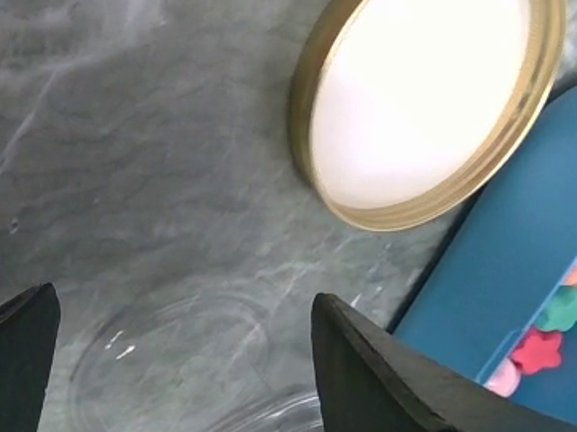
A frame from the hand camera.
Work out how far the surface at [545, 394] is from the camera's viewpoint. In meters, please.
0.291 m
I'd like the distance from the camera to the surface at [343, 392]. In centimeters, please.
11.5 cm
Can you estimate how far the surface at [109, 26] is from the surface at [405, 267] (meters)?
0.142 m
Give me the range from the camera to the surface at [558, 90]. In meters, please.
0.221 m
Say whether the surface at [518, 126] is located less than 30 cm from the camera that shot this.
yes
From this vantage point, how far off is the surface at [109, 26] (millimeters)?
128 mm
